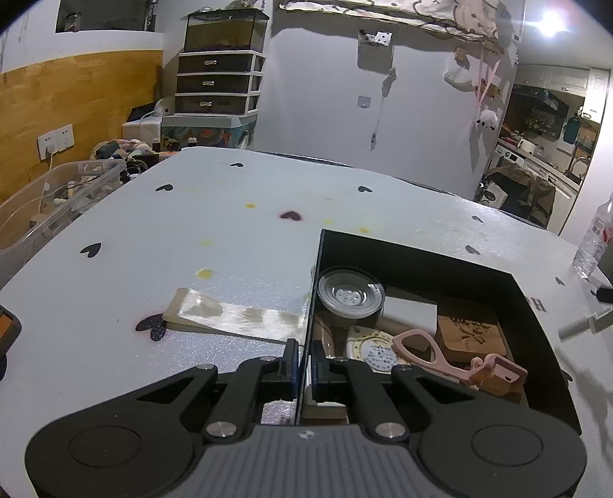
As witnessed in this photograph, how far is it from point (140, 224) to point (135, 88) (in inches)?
44.11

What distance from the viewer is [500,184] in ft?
3.58

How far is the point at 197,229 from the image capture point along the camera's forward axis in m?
0.33

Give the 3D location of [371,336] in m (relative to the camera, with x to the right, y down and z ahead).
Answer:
(0.050, 0.044, 0.214)

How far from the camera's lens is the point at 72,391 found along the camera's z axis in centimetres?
14.6

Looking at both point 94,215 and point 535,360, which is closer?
point 535,360

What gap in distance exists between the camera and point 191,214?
35.2 centimetres

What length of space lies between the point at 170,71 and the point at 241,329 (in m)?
1.48

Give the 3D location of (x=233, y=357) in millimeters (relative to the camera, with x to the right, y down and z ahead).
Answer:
(-54, 58, 203)

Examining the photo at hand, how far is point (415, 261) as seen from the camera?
23.7 centimetres

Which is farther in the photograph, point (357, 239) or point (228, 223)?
point (228, 223)

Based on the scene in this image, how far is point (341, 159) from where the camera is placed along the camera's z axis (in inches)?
48.70

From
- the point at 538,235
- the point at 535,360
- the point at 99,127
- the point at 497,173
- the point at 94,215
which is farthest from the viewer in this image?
the point at 497,173

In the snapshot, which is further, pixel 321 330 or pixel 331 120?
pixel 331 120

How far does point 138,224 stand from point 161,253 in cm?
8.0

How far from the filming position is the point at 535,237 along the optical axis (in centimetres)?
53.1

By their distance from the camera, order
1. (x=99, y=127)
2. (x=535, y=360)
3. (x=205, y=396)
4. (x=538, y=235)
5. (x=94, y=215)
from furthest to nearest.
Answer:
(x=99, y=127), (x=538, y=235), (x=94, y=215), (x=535, y=360), (x=205, y=396)

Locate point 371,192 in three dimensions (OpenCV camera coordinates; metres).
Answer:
(0.121, -0.162, 0.504)

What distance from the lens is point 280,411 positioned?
174 millimetres

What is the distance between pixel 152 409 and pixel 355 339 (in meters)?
0.17

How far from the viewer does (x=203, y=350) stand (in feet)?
0.66

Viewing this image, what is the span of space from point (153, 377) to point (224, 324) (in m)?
0.07

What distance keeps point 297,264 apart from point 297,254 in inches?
0.71
